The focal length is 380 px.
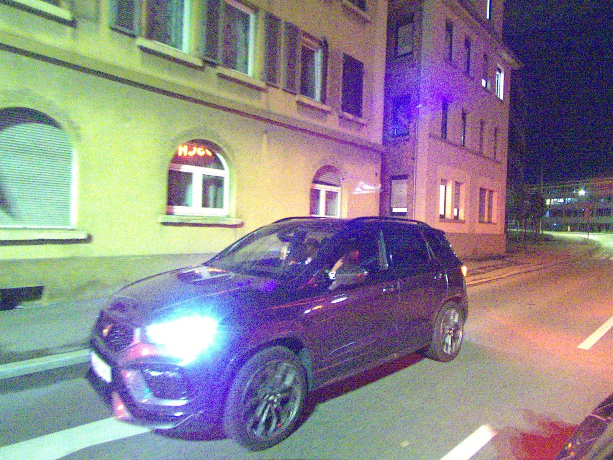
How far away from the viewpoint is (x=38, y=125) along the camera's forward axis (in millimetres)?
5973

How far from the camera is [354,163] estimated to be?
11449 millimetres

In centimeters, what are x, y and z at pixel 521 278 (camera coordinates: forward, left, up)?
(1147, -635, -138)

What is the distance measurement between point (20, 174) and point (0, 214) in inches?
25.3

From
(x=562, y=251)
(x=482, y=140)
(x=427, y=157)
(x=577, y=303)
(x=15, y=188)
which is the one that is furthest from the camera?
(x=562, y=251)

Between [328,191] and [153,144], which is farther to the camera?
[328,191]

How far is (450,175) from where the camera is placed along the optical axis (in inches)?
629

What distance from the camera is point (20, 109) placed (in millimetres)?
5815

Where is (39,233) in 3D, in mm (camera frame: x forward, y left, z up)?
(5797, 4146, -47)

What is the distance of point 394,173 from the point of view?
51.1ft

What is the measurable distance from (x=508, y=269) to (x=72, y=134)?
13.1 meters

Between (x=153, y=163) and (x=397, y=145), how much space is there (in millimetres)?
10882

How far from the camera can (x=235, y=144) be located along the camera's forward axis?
331 inches

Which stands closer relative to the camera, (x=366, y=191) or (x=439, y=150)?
(x=366, y=191)

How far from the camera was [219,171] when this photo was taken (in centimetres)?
847

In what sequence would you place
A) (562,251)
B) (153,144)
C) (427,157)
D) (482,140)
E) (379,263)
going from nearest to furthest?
1. (379,263)
2. (153,144)
3. (427,157)
4. (482,140)
5. (562,251)

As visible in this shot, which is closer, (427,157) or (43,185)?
(43,185)

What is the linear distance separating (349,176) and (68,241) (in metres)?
7.53

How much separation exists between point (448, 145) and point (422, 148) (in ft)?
5.62

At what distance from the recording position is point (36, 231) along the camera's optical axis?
18.9 feet

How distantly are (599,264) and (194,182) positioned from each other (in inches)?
657

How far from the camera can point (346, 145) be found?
1114 cm

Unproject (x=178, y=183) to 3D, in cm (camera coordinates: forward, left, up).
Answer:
(813, 277, 97)
